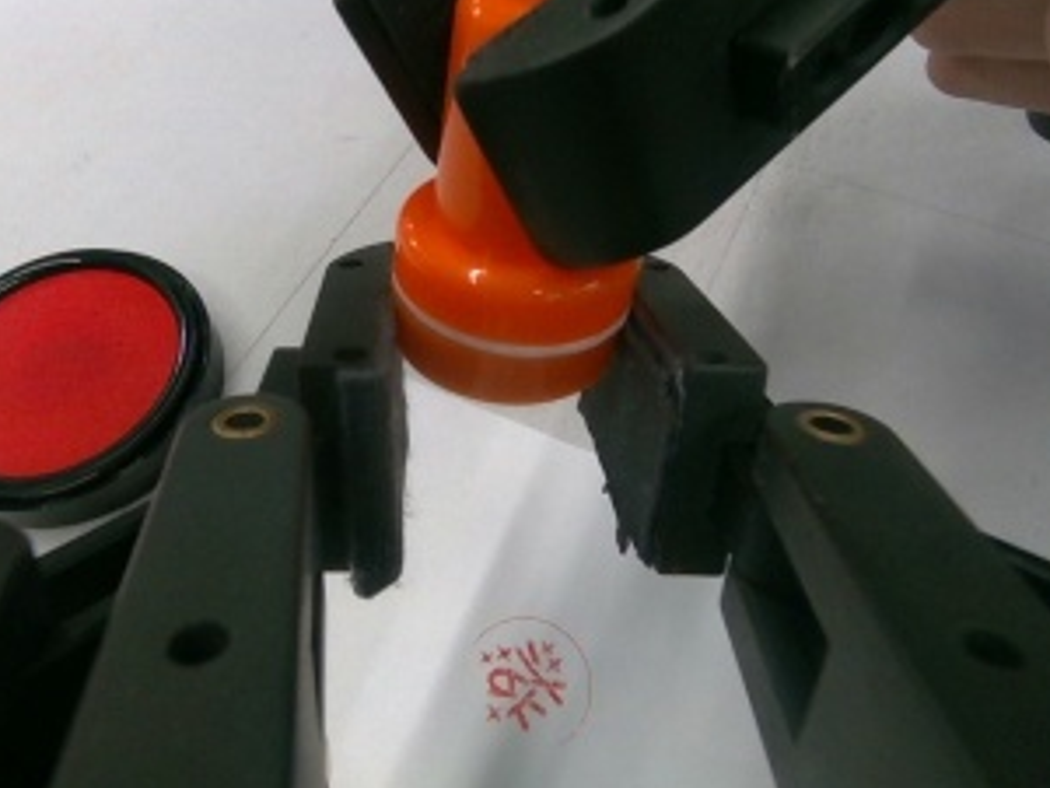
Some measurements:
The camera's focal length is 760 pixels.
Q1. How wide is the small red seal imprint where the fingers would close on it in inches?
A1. Something like 0.8 inches.

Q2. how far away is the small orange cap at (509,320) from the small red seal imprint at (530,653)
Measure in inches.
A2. 3.3 inches or so.

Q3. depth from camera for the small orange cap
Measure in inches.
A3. 3.3 inches from the camera.

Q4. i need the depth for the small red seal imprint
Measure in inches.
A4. 5.6 inches from the camera.

